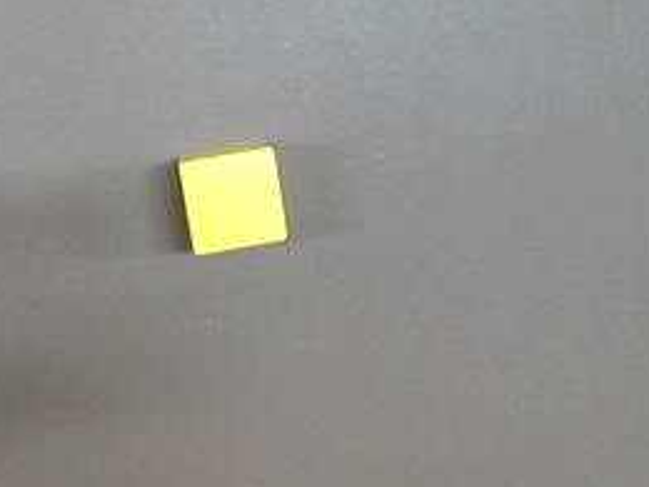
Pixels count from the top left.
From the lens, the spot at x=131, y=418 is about 558 millimetres away.
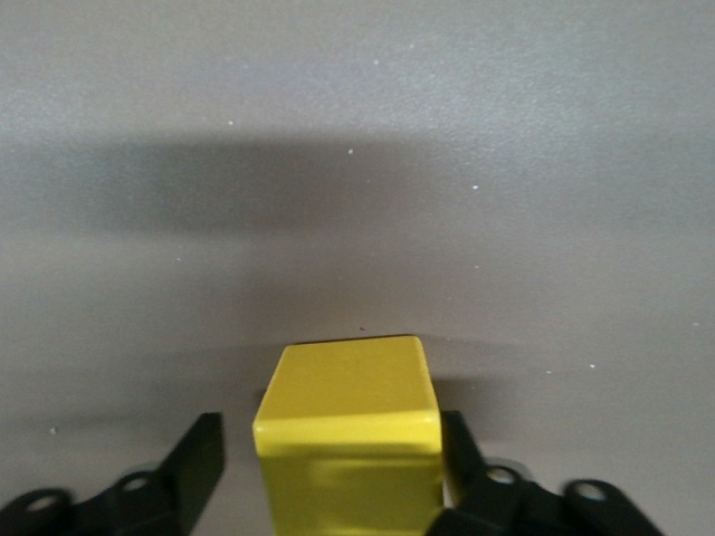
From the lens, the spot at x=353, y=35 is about 128 millimetres away.
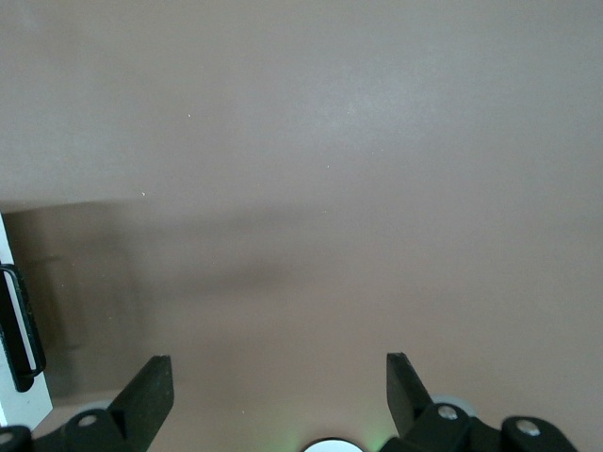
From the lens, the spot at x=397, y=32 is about 547 millimetres away.
